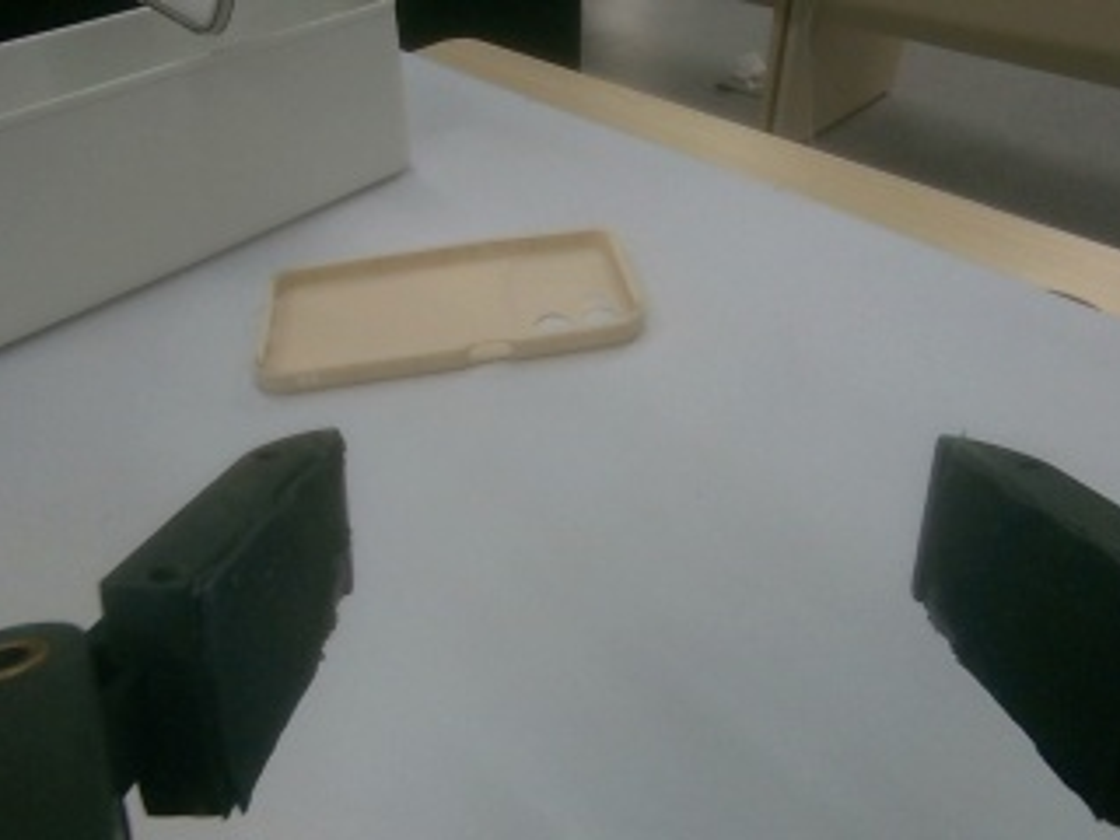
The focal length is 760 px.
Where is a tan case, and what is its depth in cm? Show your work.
Position in the image: (509, 299)
Opposite edges: (266, 335), (633, 280)
Size in pixels = √((633 − 266)² + (335 − 280)²) = 371 px
Physical size ≈ 16.8 cm
Depth = focal length × physical size / size in pixels = 760 × 16.8 / 371 = 34.4 cm
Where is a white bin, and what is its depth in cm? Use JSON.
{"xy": [54, 162], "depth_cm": 31.7}
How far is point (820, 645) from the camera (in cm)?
22.4
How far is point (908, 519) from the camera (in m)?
0.256
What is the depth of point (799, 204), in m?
0.405
